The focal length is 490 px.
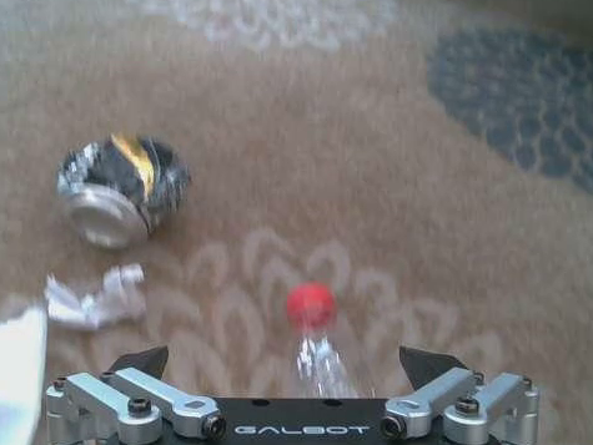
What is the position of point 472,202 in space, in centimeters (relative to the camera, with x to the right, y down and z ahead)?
(16.8, -1.9, 48.4)

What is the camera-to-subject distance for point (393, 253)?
420mm

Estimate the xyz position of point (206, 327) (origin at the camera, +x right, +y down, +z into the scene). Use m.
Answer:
(-0.064, 0.074, 0.338)

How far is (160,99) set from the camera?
1.674 feet

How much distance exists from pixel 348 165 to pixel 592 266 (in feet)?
0.777

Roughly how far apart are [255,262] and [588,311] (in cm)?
27.8

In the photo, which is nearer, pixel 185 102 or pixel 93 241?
pixel 93 241

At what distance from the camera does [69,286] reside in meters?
0.340

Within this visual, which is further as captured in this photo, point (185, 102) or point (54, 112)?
point (185, 102)

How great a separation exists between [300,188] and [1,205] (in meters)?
0.253

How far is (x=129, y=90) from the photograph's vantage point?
510 millimetres

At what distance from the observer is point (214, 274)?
0.370 m

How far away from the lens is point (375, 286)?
39.2 centimetres

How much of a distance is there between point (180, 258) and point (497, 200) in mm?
314

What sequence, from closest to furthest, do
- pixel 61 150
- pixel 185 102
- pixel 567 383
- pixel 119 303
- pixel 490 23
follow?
pixel 119 303
pixel 567 383
pixel 61 150
pixel 185 102
pixel 490 23

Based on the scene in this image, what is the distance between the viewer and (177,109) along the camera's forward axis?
0.504 metres

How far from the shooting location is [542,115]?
619mm

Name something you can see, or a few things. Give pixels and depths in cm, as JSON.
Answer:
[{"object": "ball", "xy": [120, 186], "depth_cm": 35.3}, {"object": "small crumpled white scrap", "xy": [98, 299], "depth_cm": 32.6}]
